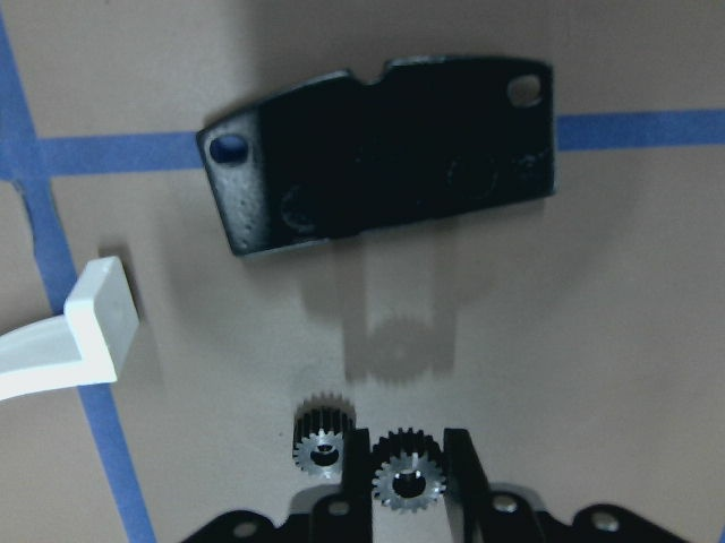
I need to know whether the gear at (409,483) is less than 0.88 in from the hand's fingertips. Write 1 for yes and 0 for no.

1

